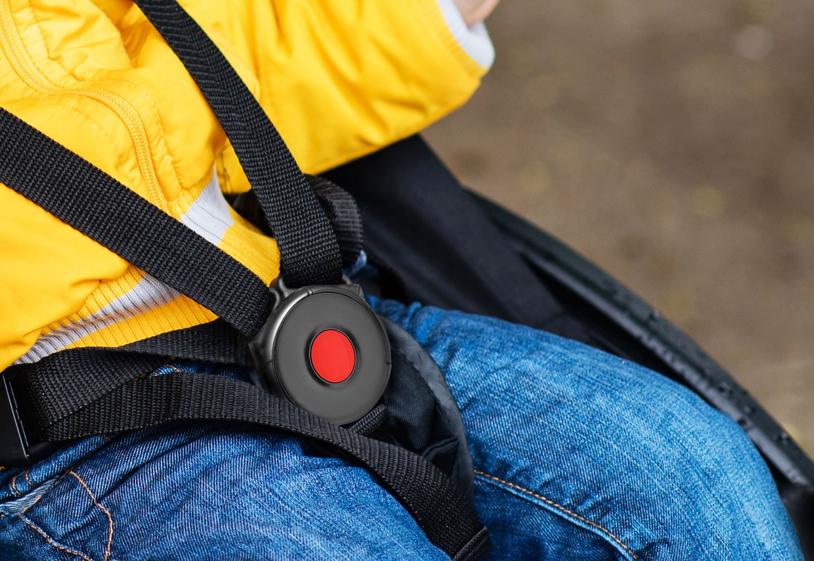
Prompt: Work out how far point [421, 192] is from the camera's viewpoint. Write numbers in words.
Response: fifty-nine centimetres

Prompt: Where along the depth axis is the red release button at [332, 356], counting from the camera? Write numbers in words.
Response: forty-five centimetres

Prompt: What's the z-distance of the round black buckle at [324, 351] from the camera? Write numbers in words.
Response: forty-four centimetres

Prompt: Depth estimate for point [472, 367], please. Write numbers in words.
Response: forty-eight centimetres

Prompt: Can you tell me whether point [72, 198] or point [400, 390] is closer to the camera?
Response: point [72, 198]

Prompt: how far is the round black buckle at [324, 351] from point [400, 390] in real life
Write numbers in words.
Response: five centimetres

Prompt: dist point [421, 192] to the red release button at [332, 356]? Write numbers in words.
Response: seventeen centimetres

